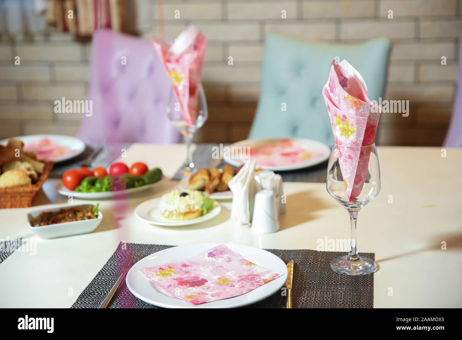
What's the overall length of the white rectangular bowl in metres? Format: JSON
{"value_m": 0.13}

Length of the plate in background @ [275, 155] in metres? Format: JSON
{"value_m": 0.27}

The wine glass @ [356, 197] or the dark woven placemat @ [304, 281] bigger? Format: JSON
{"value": "dark woven placemat"}

